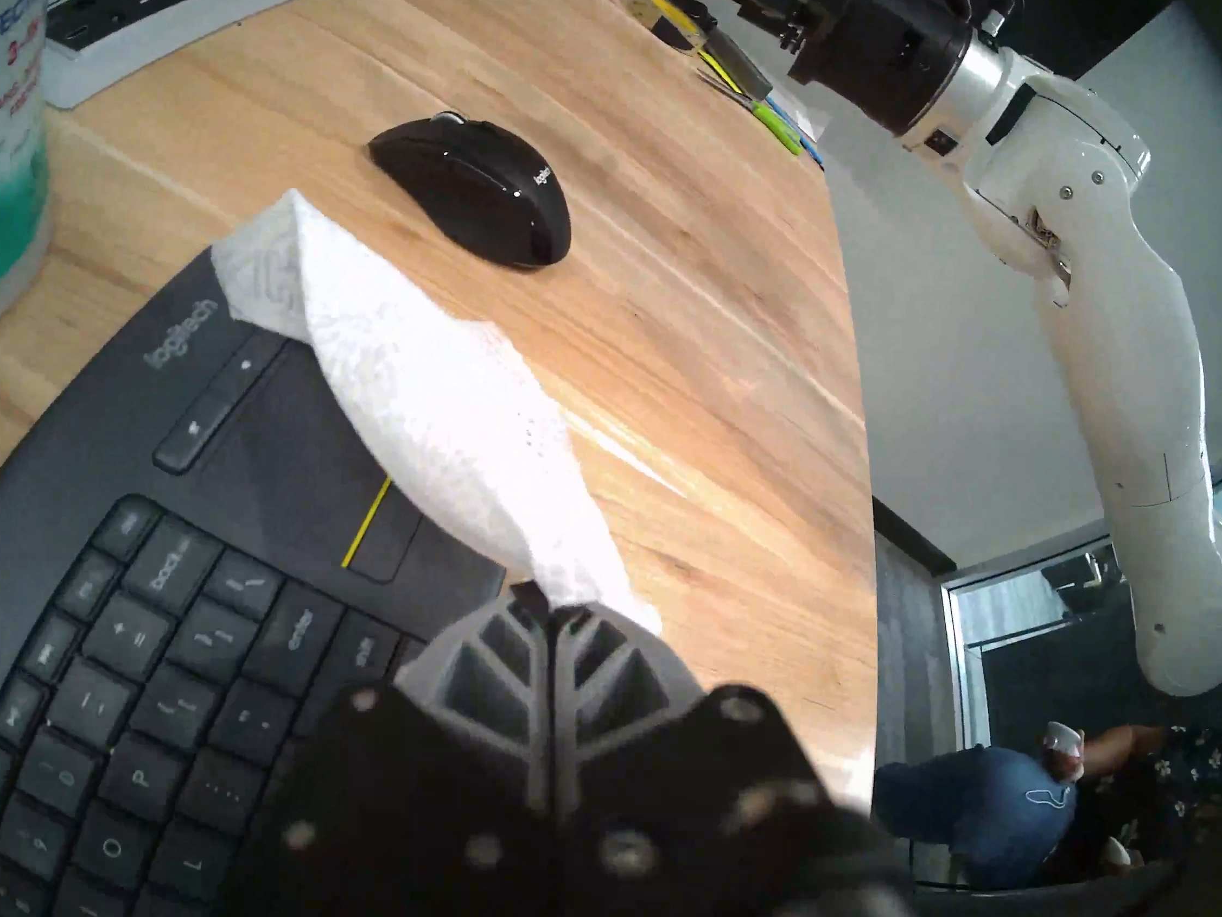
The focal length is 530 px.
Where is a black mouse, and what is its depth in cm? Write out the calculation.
Pixel: (491, 193)
Endpoints: (420, 120), (557, 260)
Span in pixels = √((557 - 420)² + (260 - 120)²) = 196 px
Actual span ≈ 9.2 cm
Distance from the camera = focal length × actual span / span in pixels = 530 × 9.2 / 196 = 24.9 cm
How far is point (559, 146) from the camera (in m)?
0.342
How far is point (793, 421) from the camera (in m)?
0.346
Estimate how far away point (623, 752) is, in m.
0.068
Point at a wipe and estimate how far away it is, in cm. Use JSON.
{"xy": [438, 395], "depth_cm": 15.4}
